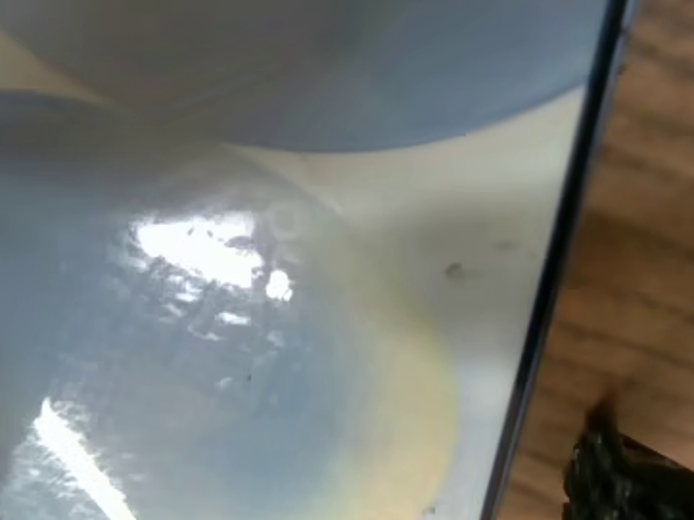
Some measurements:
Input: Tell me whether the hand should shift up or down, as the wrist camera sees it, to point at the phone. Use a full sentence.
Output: Seen from the hand camera, aiming at the phone calls for a shift up.
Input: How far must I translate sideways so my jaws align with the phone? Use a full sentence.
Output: The TCP must translate sideways to align with the phone, by 0.3 in to the left.
